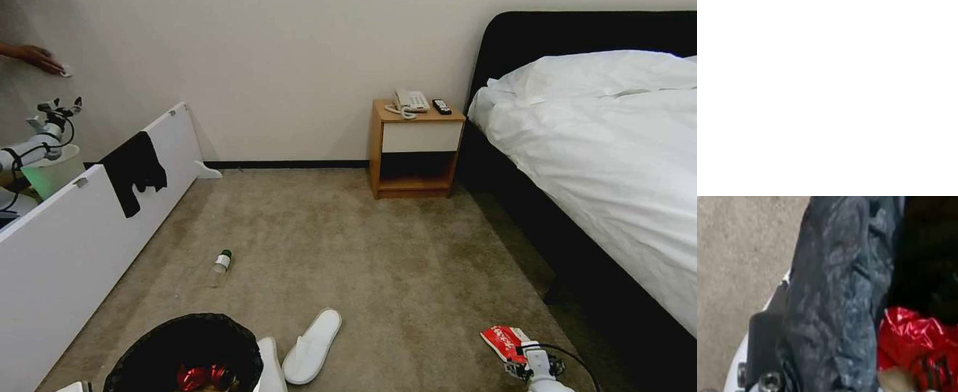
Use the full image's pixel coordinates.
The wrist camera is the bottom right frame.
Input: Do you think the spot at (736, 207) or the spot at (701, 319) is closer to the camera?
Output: The spot at (701, 319).
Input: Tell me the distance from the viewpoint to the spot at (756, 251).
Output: ~0.522 m.
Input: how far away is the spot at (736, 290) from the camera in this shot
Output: ~0.481 m.
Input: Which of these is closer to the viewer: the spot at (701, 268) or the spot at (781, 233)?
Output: The spot at (701, 268).
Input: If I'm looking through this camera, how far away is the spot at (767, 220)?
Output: ~0.553 m.
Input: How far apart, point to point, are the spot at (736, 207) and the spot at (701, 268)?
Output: ~0.113 m.
